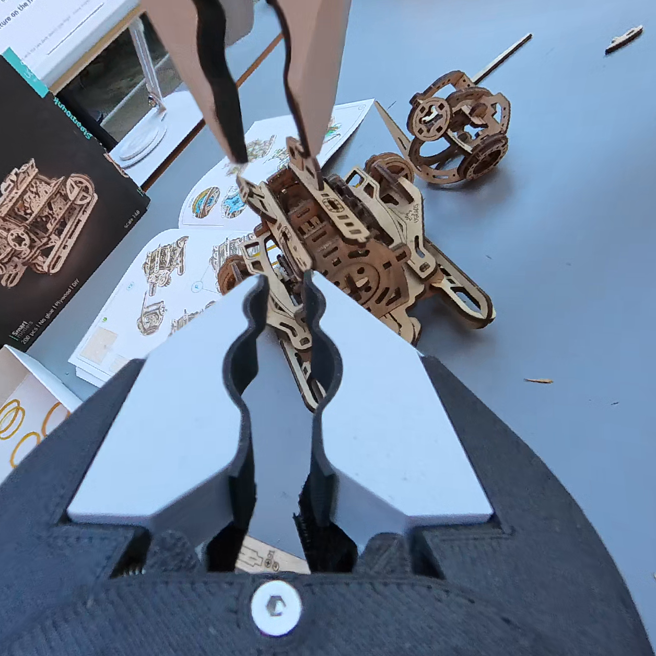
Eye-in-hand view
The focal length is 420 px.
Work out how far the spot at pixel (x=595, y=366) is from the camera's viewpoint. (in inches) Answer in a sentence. The spot at pixel (x=595, y=366) sits 7.0 inches from the camera.
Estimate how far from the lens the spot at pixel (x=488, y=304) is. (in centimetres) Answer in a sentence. Seen from the camera, the spot at pixel (x=488, y=304) lies at a depth of 18.5 centimetres.
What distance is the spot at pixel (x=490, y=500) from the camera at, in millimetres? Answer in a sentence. Measured from the camera, the spot at pixel (x=490, y=500) is 70 millimetres away.
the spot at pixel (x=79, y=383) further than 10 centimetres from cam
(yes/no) Yes.
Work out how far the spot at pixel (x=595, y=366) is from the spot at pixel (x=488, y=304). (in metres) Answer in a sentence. The 3D distance between the spot at pixel (x=595, y=366) and the spot at pixel (x=488, y=304) comes to 0.046 metres.
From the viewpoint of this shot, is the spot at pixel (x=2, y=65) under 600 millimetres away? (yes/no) Yes.
